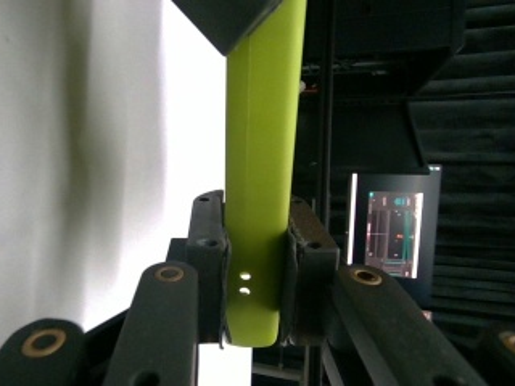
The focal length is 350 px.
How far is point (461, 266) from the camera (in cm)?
165.5
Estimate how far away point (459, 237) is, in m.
1.640
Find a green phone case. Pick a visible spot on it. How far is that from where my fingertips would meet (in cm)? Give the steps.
Where the fingertips would meet: at (239, 213), depth ≈ 11.2 cm
Green phone case: at (263, 63), depth ≈ 7.1 cm
Forward = object depth − fingertip depth = 7.1 − 11.2 = -4.1 cm
Right of the fingertips ≈ 0.2 cm
Down from the fingertips ≈ -3.3 cm
Straight-line distance = √(forward² + right² + down²) = √((-4.1)² + 0.2² + (-3.3)²) = 5.3 cm
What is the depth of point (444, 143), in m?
1.624
